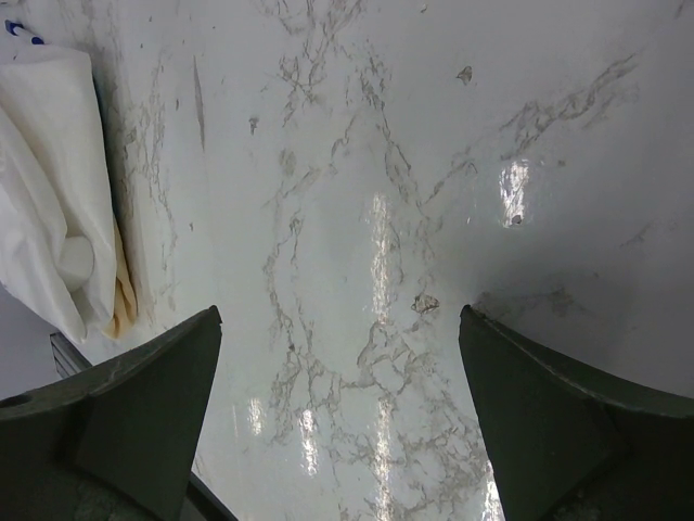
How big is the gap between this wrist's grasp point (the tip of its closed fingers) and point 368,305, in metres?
0.039

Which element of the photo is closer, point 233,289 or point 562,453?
point 562,453

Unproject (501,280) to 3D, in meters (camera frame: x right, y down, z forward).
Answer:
(0.052, 0.006, 0.141)

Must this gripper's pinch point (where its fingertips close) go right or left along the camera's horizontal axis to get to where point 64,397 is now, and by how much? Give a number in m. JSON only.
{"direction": "left", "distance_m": 0.049}

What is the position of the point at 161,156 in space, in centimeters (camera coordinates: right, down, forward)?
(-13.1, -7.4, 30.0)

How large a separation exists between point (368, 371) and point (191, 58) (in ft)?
0.668

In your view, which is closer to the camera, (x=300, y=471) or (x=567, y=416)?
(x=567, y=416)

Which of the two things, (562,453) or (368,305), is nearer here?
(562,453)

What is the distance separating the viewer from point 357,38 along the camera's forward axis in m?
0.162

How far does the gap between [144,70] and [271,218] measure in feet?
0.537

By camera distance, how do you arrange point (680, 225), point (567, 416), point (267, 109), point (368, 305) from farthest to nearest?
point (267, 109) → point (368, 305) → point (680, 225) → point (567, 416)

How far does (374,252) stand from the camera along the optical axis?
178mm

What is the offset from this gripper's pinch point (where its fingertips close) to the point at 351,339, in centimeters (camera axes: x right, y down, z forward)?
(0.5, 1.6, 5.0)

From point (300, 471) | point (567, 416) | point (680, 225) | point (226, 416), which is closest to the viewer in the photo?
point (567, 416)

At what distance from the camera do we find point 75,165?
337mm

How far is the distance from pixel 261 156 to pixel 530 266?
14.3cm

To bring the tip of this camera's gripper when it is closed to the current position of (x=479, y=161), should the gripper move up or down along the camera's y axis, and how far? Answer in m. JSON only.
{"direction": "up", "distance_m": 0.053}

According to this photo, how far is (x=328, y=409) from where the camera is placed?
22.3cm

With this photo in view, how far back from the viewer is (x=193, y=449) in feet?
0.402

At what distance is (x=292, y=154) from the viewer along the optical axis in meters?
0.201

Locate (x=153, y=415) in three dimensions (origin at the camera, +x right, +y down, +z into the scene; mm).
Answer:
(-44, 36, 97)

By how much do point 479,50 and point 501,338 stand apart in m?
0.087

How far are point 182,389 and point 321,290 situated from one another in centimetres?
10.0

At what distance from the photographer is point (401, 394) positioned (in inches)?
7.21

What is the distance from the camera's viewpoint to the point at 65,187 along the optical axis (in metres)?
0.342

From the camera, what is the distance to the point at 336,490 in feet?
0.763

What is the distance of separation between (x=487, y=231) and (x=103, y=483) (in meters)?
0.123
